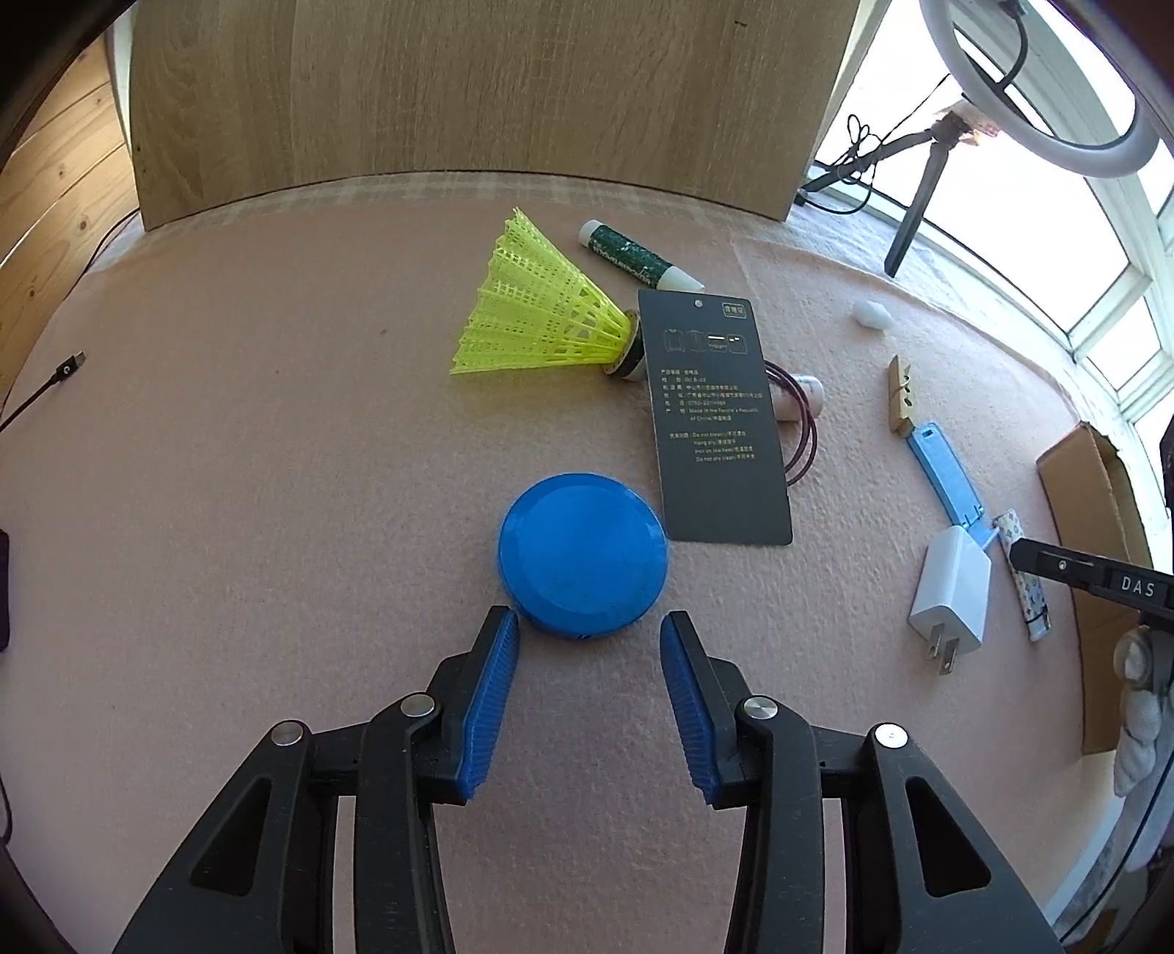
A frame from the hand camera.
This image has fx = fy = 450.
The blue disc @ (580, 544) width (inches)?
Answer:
1.8 inches
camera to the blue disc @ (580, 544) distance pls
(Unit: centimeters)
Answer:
12.0 centimeters
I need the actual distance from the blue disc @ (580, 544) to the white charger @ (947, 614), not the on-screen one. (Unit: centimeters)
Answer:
14.8 centimeters
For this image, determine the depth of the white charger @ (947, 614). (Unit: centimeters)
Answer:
13.3 centimeters
